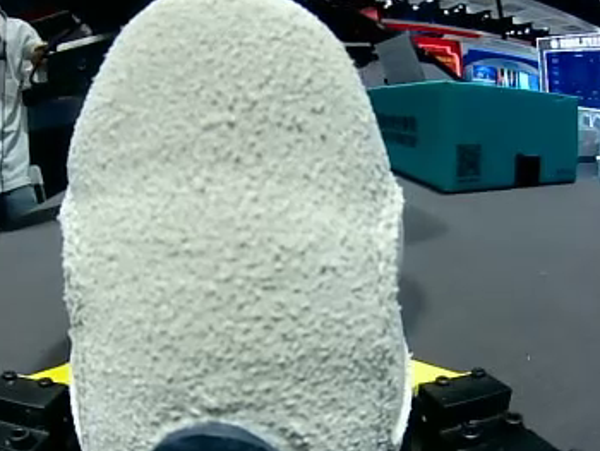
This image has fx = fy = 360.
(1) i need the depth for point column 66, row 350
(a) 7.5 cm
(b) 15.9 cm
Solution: b
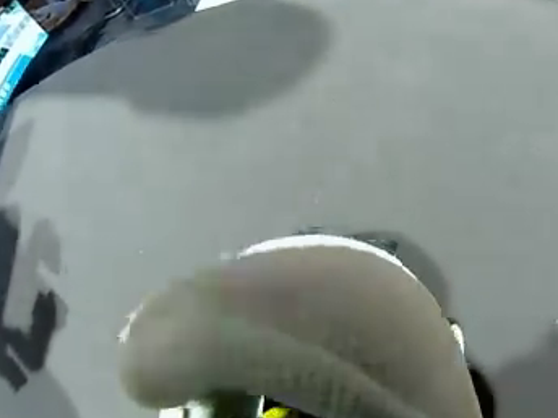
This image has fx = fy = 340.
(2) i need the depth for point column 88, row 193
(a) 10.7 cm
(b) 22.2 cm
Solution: b
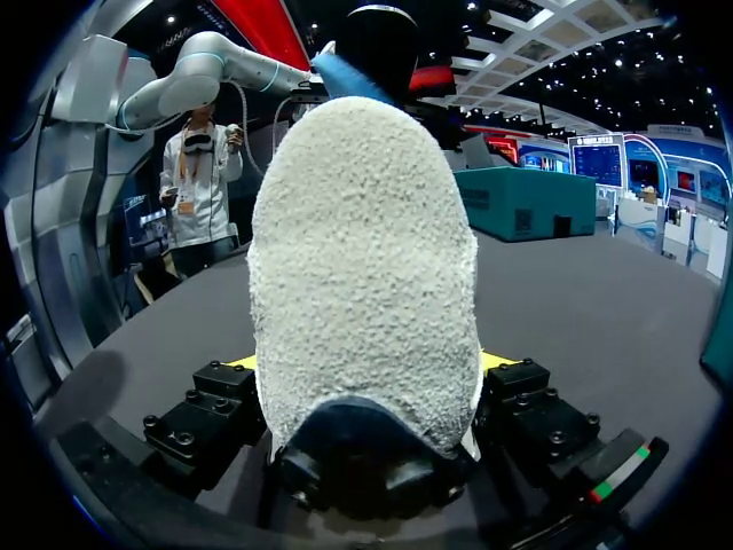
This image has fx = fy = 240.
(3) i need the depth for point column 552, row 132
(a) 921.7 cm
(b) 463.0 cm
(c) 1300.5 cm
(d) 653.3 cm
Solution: b
